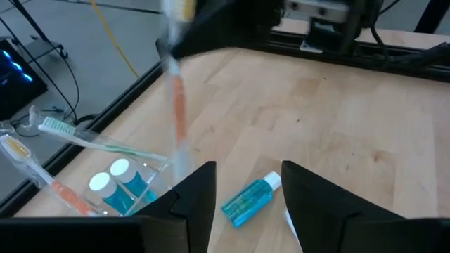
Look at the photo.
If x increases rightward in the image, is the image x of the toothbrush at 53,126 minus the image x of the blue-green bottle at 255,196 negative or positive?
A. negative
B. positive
A.
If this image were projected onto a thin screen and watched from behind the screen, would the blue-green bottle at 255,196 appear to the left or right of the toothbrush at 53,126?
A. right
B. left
B.
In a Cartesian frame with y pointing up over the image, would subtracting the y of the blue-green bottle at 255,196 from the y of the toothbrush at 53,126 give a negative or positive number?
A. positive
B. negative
A.
